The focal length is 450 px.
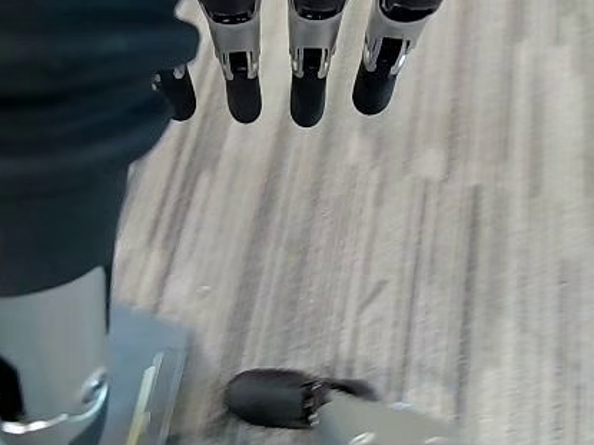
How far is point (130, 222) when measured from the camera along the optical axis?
1.975 ft

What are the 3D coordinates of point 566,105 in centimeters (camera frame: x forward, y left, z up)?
(69.9, -39.6, 17.3)

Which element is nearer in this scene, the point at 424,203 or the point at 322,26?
the point at 322,26

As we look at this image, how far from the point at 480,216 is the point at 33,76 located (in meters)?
0.649

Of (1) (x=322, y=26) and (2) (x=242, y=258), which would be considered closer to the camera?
(1) (x=322, y=26)

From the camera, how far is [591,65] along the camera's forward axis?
722 mm

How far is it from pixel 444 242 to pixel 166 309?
0.374 m

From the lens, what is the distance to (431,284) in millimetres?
592

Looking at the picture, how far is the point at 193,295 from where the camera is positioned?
57.7 cm

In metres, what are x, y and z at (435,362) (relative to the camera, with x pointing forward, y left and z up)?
(0.562, -0.168, -0.171)

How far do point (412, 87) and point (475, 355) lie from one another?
385 millimetres

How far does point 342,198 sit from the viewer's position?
62.7 cm

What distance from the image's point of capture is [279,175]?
0.635 metres

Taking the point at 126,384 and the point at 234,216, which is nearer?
the point at 126,384

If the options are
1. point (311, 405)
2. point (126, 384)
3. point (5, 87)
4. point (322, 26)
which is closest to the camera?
point (5, 87)

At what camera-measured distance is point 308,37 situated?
0.494 ft

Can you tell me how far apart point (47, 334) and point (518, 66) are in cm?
79.2

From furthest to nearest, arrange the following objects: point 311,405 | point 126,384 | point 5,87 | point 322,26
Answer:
1. point 311,405
2. point 126,384
3. point 322,26
4. point 5,87

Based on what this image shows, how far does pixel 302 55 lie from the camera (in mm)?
163

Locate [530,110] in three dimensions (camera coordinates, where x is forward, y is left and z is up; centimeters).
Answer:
(68.9, -34.0, 16.3)

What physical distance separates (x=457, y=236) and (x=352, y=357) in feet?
0.698

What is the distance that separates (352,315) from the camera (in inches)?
22.71

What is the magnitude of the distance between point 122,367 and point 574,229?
0.594 m
